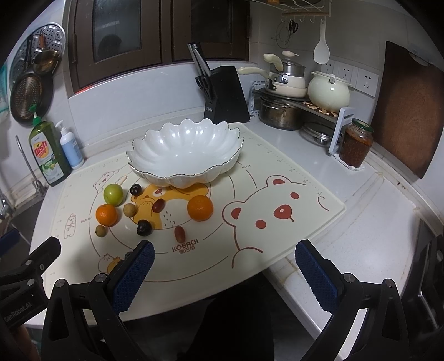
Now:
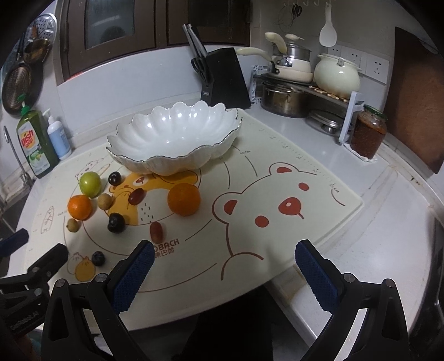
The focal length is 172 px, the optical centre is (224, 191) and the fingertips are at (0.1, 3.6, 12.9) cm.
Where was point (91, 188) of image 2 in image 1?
[116, 198]
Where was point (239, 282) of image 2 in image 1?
[245, 269]
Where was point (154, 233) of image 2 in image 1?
[178, 235]
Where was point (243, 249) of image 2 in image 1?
[247, 245]
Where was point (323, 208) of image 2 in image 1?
[310, 213]
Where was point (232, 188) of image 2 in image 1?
[237, 198]
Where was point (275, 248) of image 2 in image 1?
[271, 244]
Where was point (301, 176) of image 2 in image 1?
[293, 186]
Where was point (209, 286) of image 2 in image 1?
[221, 273]
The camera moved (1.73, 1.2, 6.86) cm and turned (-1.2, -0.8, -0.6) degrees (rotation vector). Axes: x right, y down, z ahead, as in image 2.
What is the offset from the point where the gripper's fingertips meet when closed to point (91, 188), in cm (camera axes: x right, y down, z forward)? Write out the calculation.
In image 1: (116, 198)
Lens distortion: too large to triangulate
Depth by eye ≈ 24.0 cm
Right of the camera ≈ -23.7 cm
Down from the camera ≈ -0.4 cm
From the fingertips = (right, down, depth) − fingertips = (-23.7, -0.4, 24.0) − (0.1, 3.6, 12.9) = (-23.8, -4.0, 11.1) cm
Between the fingers? no
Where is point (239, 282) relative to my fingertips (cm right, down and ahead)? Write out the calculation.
In image 1: (245, 269)
Lens distortion: significant, but it mostly cancels in the depth
With the camera's turn undone = (245, 269) rotated by (1.2, 0.8, 0.6) degrees = (246, 265)
Shift in y = 265 − 282 = -17 px
Pixels from centre = 265 − 191 = 74 px
Depth = (focal length × move down − pixels from centre × move ahead) ÷ shift = (172 × 1.2 − 74 × 6.86) ÷ (-17) = (206.4 − 507.64) ÷ (-17) = -301.24 ÷ (-17) = 17.7 cm
Right of the camera ≈ 1.7 cm
Down from the camera ≈ 10.5 cm
From the fingertips = (right, down, depth) − fingertips = (1.7, 10.5, 17.7) − (0.1, 3.6, 12.9) = (1.6, 6.9, 4.8) cm
Between the fingers? no
